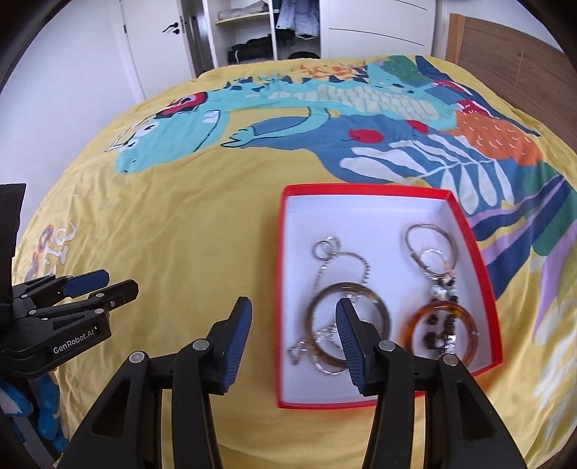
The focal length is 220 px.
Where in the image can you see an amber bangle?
(465, 314)

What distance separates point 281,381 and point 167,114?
0.740m

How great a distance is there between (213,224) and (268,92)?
0.466 metres

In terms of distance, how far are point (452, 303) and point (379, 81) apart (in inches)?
29.61

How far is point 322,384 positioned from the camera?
6.25 inches

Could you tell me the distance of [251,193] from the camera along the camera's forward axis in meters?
0.276

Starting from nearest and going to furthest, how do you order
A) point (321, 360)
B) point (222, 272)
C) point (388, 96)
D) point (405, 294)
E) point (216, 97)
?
point (321, 360), point (405, 294), point (222, 272), point (388, 96), point (216, 97)

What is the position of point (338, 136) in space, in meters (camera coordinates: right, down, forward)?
(0.076, -0.186, 0.342)

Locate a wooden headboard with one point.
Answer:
(511, 47)

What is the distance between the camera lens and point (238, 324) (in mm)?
91

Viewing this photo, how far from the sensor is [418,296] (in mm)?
191

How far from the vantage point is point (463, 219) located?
19.5cm

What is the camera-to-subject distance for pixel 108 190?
330 mm

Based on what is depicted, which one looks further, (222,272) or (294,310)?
(222,272)

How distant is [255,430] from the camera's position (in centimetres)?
13.5

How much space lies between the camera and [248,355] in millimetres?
174

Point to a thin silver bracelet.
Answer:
[428,229]

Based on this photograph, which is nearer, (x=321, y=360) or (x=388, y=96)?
(x=321, y=360)

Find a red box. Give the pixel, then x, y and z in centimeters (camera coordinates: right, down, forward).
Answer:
(360, 188), at (7.2, -6.2, 22.6)

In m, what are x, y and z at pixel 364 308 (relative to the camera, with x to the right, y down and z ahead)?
(0.065, 0.057, 0.191)

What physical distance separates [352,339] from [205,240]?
0.695 ft

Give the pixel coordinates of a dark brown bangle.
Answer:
(317,299)

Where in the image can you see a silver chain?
(364, 269)
